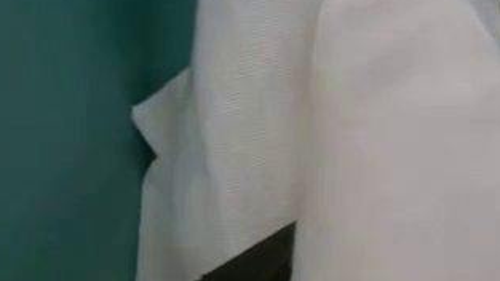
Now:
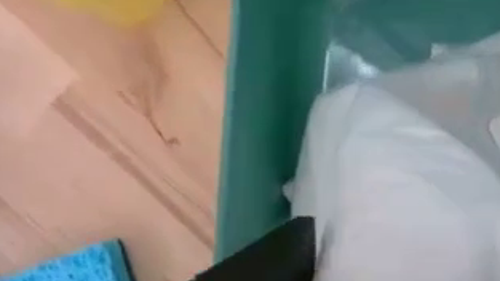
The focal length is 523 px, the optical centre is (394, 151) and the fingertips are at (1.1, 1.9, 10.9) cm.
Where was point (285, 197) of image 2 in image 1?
[141, 133]
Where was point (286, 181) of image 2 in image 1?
[150, 92]
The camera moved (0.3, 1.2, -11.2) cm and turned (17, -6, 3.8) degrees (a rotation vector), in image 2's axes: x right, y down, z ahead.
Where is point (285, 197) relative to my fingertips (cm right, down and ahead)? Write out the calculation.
In image 1: (141, 133)
Lens distortion: small
Corrected for the turn = (141, 133) rotated by (-17, 6, -3.8) degrees = (202, 304)
Disparity in y = 304 − 197 = 107 px
Pixels from centre = 304 − 151 = 153 px
Depth = (focal length × move down − pixels from centre × move ahead) / disparity = (523 × 1.2 − 153 × (-11.2)) / 107 = (627.6 − (-1713.6)) / 107 = 2341.2 / 107 = 21.9 cm
Right of the camera = (x − centre x) × depth / focal length = (285 − 394) × 21.9 / 523 = -4.6 cm
Down from the camera = (y − centre y) × depth / focal length = (197 − 151) × 21.9 / 523 = 1.9 cm
Offset = (right, down, depth) − fingertips = (-4.6, 1.9, 21.9) − (1.1, 1.9, 10.9) = (-5.7, 0.0, 11.0) cm
Is that point where the fingertips would close? no
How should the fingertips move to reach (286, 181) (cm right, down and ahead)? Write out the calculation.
In image 1: (150, 92)
Lens distortion: small
Corrected for the turn = (150, 92) rotated by (-17, 6, -3.8) degrees = (213, 262)
Disparity in y = 262 − 181 = 81 px
Pixels from centre = 262 − 151 = 111 px
Depth = (focal length × move down − pixels from centre × move ahead) / disparity = (523 × 1.2 − 111 × (-11.2)) / 81 = (627.6 − (-1243.2)) / 81 = 1870.8 / 81 = 23.1 cm
Right of the camera = (x − centre x) × depth / focal length = (286 − 394) × 23.1 / 523 = -4.8 cm
Down from the camera = (y − centre y) × depth / focal length = (181 − 151) × 23.1 / 523 = 1.3 cm
Offset = (right, down, depth) − fingertips = (-4.8, 1.3, 23.1) − (1.1, 1.9, 10.9) = (-5.9, -0.6, 12.2) cm
Is that point where the fingertips would close? no
